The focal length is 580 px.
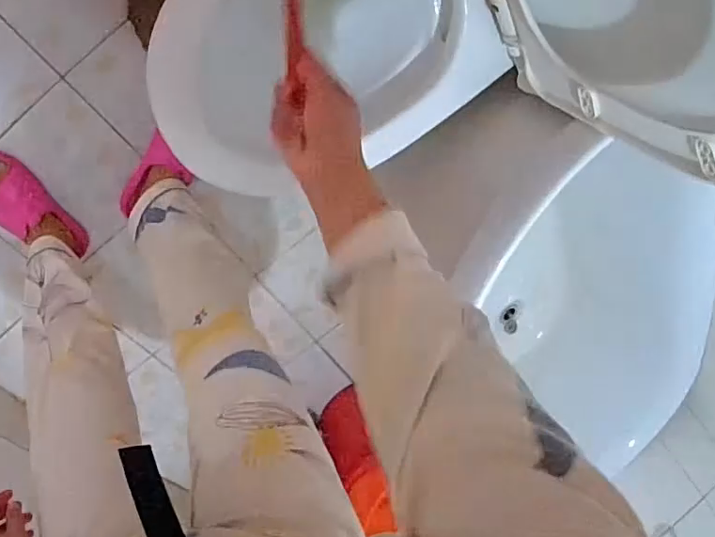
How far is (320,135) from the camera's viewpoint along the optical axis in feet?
1.54

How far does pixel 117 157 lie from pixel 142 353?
18.78 inches

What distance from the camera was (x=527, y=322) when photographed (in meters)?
1.60

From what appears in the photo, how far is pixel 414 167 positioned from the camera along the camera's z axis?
2.530 feet

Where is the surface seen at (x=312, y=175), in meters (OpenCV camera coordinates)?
(-0.036, -0.076, 0.468)

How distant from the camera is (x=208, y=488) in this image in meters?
0.59

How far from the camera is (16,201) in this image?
877 millimetres

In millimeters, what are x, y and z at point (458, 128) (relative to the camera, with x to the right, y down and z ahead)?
(141, -182, 751)

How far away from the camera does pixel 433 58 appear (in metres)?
0.73

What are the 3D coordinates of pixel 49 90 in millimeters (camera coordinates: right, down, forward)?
(-498, -304, 828)

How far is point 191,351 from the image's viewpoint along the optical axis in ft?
2.17

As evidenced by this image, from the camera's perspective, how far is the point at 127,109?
2.953 feet

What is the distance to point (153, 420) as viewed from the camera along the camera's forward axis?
1.19 meters
